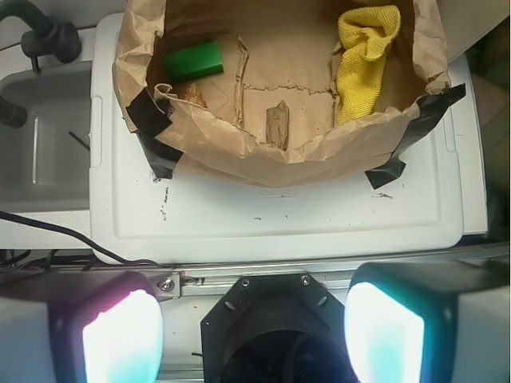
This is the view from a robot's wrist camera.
Would you mind estimating how wide the green rectangular block is?
Side to side, the width of the green rectangular block is about 1.3 inches.
Tell me the distance from the camera to the green rectangular block.
The green rectangular block sits 11.1 inches from the camera.
What's the physical length of the green rectangular block?
At its longest, the green rectangular block measures roughly 2.4 inches.
